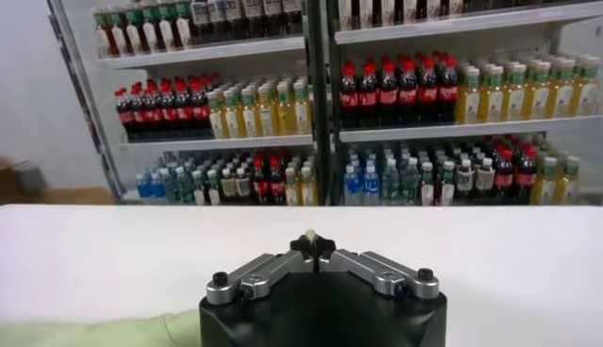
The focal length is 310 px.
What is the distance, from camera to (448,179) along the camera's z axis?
120.0 centimetres

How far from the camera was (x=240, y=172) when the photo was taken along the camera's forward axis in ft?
4.430

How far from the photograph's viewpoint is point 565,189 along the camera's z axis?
1.133m

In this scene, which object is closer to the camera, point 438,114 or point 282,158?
point 438,114

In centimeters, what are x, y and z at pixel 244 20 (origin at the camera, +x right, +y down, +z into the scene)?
(-22.6, -58.6, 116.2)

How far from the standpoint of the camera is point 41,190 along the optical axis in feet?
7.860

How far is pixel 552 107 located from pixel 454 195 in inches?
17.31

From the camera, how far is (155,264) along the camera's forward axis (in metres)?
0.440

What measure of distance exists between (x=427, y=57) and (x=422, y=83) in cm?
11.6

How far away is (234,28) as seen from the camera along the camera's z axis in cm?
117.6

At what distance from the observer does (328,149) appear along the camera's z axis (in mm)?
1178

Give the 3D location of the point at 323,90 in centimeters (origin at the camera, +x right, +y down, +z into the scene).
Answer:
(6.5, -30.1, 109.2)

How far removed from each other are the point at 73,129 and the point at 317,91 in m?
1.971

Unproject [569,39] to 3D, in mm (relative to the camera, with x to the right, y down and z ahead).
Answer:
(1054, -550, 1236)

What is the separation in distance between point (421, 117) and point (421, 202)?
0.334m

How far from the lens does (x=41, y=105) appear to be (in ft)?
6.893

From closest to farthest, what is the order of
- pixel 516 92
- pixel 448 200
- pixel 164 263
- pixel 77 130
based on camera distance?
pixel 164 263 → pixel 516 92 → pixel 448 200 → pixel 77 130

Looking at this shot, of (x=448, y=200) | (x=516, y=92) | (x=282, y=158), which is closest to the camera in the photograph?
(x=516, y=92)

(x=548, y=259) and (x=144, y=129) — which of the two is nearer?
(x=548, y=259)

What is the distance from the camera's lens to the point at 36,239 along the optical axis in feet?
1.768

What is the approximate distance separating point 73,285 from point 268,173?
0.959m

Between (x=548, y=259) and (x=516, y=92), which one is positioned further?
(x=516, y=92)

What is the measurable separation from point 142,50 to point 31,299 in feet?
3.722
